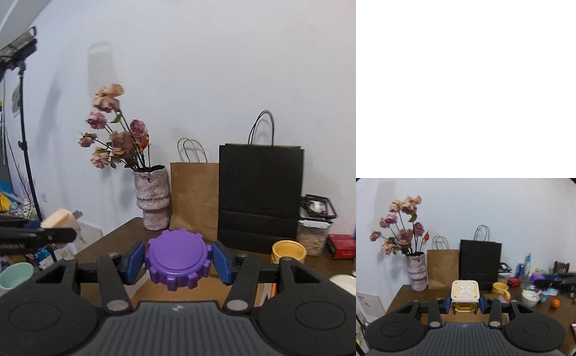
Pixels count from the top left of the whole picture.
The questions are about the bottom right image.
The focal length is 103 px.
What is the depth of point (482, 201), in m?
0.584
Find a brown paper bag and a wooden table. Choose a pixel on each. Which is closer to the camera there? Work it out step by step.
Brown paper bag: at (442, 268), depth ≈ 64.4 cm
Wooden table: at (413, 294), depth ≈ 58.1 cm
Compare the depths: 58.1 < 64.4
Closer to the camera: wooden table
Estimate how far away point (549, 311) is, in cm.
43.9
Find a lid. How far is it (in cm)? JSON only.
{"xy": [505, 271], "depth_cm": 68.4}
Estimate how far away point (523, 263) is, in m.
0.810
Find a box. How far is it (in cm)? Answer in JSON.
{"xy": [466, 317], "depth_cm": 44.4}
